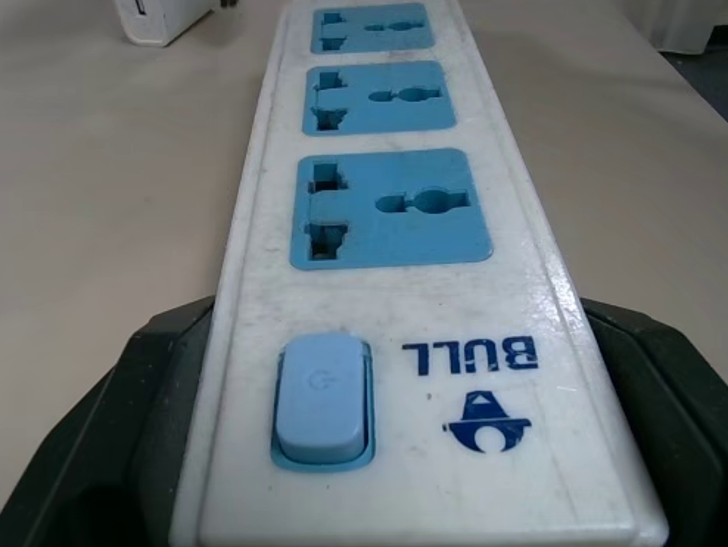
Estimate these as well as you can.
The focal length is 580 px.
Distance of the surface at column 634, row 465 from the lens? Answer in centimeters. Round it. About 7 centimeters.
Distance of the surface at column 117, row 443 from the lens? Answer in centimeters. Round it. About 6 centimeters.
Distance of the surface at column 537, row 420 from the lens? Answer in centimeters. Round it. About 7 centimeters.
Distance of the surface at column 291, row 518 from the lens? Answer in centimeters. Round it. About 6 centimeters.
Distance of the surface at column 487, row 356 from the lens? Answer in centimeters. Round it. About 8 centimeters.
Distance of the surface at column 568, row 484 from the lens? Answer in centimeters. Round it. About 6 centimeters.
